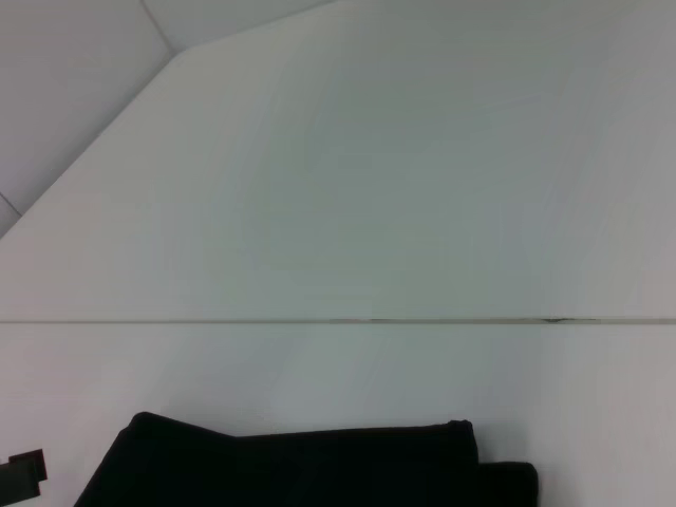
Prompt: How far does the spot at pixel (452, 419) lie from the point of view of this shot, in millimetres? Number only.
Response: 336

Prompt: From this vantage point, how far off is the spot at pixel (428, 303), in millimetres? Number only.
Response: 406

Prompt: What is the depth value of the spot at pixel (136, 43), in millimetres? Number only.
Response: 1022

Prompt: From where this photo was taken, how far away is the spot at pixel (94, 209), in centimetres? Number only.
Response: 74.9

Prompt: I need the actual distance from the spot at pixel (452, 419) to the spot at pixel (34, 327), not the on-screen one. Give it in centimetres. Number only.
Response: 43.2

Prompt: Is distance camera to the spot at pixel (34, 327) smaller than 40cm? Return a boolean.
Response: False

